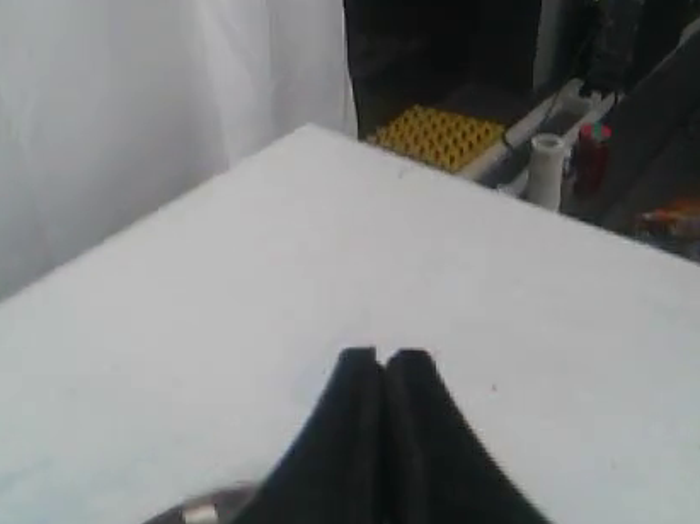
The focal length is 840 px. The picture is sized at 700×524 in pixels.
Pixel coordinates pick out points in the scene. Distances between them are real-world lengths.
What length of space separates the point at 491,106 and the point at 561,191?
0.633 metres

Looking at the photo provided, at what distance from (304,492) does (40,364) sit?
0.669 meters

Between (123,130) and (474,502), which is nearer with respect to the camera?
(474,502)

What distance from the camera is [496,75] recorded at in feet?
9.400

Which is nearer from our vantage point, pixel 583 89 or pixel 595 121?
pixel 595 121

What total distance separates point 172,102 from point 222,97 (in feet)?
0.237

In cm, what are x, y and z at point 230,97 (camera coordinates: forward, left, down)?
(98.2, 14.1, -19.4)

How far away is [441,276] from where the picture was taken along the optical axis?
0.779 m

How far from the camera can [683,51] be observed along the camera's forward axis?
10.041 ft

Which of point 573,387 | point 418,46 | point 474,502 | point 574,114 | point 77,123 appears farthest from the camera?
point 418,46

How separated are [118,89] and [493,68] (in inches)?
86.63

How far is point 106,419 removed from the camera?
0.650 m

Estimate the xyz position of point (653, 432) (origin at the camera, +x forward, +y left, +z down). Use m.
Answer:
(0.616, -0.219, 0.122)

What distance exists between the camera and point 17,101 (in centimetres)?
77.0

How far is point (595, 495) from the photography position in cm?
57.2

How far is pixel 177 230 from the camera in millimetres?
857

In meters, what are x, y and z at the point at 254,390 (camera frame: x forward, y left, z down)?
(0.667, 0.074, 0.099)

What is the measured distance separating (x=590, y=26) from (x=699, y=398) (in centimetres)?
237.0

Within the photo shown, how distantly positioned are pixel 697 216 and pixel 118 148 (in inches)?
64.02

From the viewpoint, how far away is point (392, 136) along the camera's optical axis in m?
2.486

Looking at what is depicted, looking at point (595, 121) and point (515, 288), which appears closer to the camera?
point (515, 288)

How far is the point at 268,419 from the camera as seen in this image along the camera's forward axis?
64.2 cm

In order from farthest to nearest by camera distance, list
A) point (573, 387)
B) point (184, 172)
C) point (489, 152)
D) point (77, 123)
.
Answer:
point (489, 152), point (184, 172), point (77, 123), point (573, 387)
